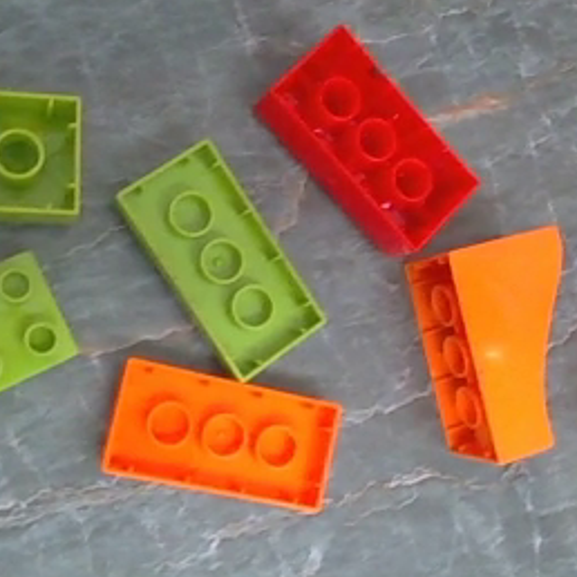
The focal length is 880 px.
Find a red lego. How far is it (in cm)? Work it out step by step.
Pixel: (338, 110)
Edges: (295, 65), (442, 225)
Span in pixels = sqrt((442 - 295)**2 + (225 - 65)**2) = 217 px
Actual span ~ 6.4 cm
Depth = focal length * actual span / span in pixels = 880 * 6.4 / 217 = 26.0 cm
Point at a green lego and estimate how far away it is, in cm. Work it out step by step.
Pixel: (188, 211)
Edges: (159, 167), (283, 354)
Span in pixels = sqrt((283 - 159)**2 + (354 - 167)**2) = 224 px
Actual span ~ 6.4 cm
Depth = focal length * actual span / span in pixels = 880 * 6.4 / 224 = 25.1 cm
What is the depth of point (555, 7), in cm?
30.8
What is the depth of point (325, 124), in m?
0.257
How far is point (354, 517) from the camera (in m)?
0.271
